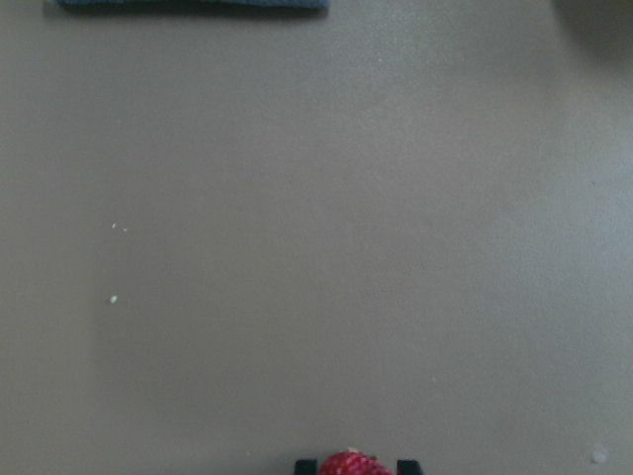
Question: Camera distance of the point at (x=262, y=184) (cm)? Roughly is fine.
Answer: 18

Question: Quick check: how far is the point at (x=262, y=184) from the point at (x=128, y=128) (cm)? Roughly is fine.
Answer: 6

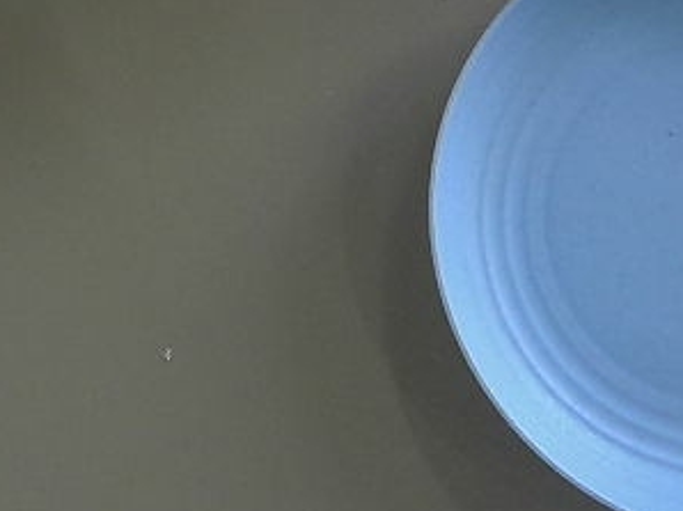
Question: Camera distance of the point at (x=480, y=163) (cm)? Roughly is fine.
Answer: 39

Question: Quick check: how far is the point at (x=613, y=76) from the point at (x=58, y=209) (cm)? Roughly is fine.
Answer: 21

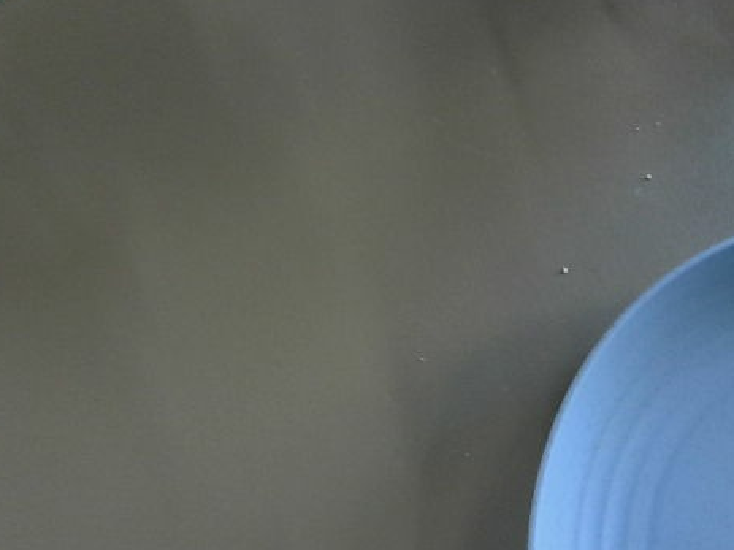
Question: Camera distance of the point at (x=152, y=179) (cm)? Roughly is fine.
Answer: 27

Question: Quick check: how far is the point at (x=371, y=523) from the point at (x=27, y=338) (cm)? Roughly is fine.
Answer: 13

